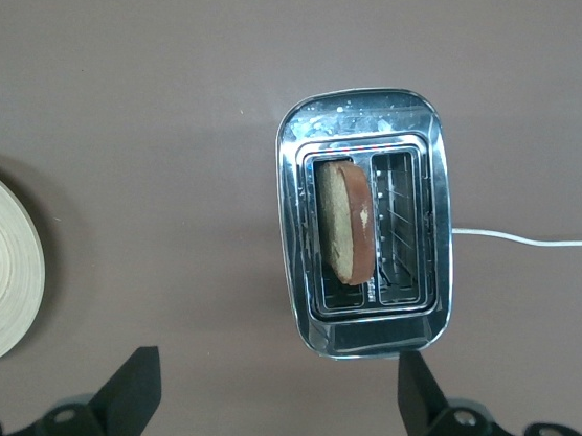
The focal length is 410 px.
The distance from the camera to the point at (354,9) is 512 mm.
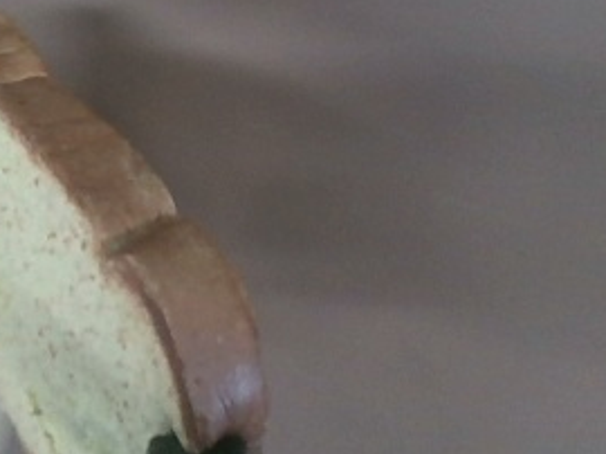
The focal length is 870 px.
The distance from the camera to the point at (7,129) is 175 mm.
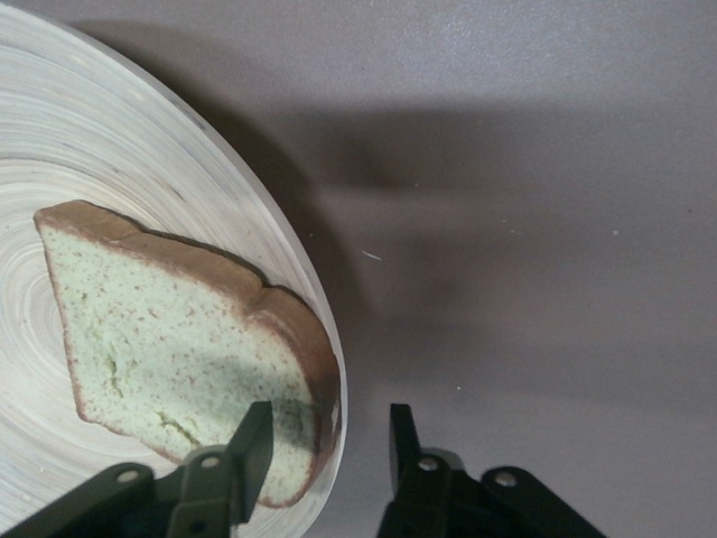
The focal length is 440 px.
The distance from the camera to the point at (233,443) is 129 mm.
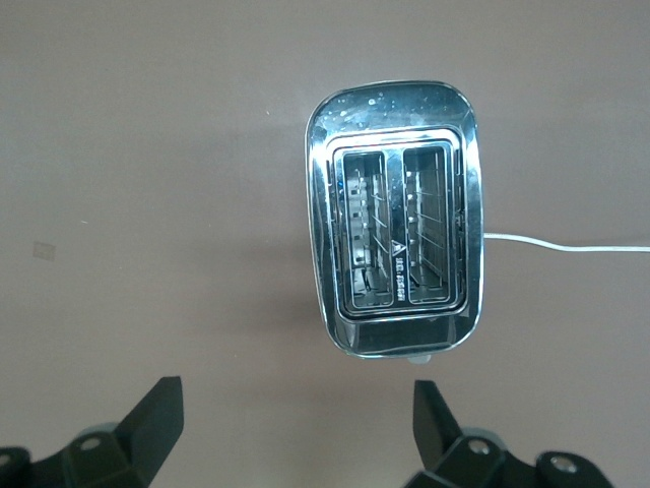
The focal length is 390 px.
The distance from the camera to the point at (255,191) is 528 mm.
